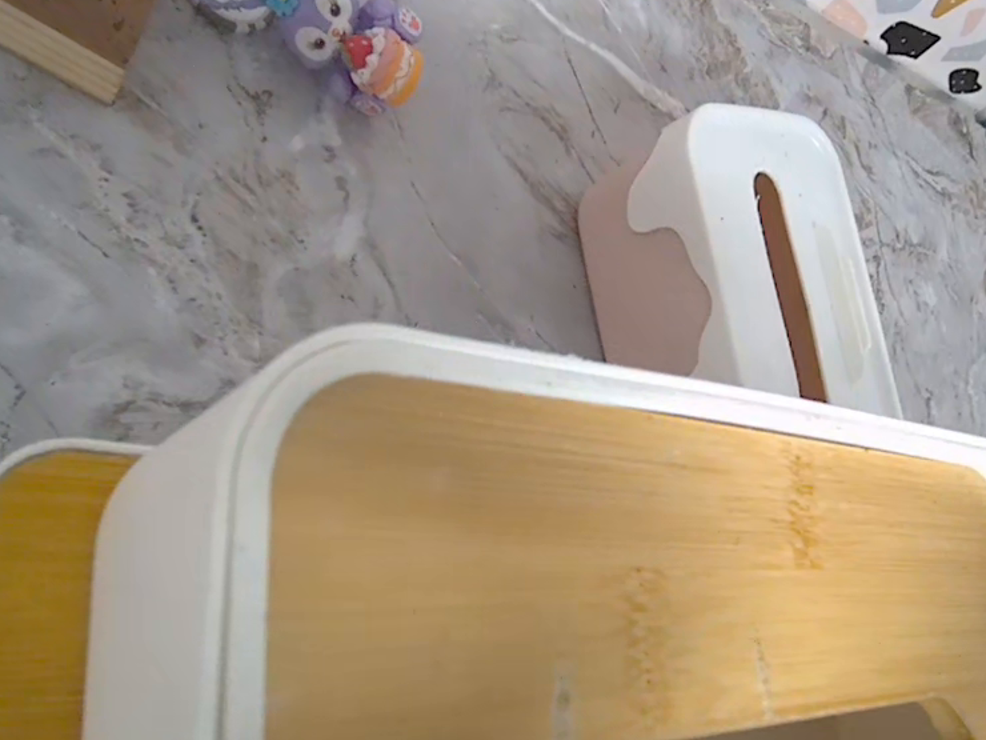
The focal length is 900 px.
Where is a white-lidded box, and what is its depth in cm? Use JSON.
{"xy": [754, 242], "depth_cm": 42.6}
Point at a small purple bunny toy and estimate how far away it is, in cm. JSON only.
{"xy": [305, 12], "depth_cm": 36.4}
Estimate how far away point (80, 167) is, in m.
0.322
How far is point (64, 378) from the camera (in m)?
0.306
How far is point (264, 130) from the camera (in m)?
0.370
